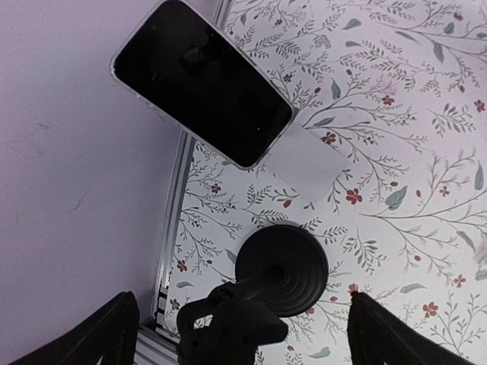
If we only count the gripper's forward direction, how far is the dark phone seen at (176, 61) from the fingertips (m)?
0.122
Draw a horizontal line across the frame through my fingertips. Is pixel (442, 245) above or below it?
above
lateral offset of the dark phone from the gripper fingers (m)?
0.046 left
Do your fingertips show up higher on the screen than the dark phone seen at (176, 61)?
no
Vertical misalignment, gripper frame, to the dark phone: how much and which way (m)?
0.090 up
